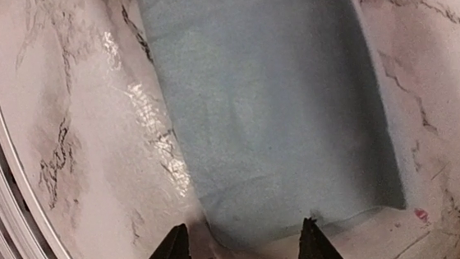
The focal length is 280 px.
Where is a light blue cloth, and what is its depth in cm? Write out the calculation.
Location: (266, 75)
Edges: (164, 96), (364, 40)
Size in the image = √((364 - 164)² + (96 - 40)²) = 208 px
Real size ≈ 7.5 cm
Depth = focal length × real size / size in the image = 280 × 7.5 / 208 = 10.1 cm
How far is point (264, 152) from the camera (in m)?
0.10
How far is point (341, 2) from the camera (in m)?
0.10
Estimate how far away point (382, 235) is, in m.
0.09
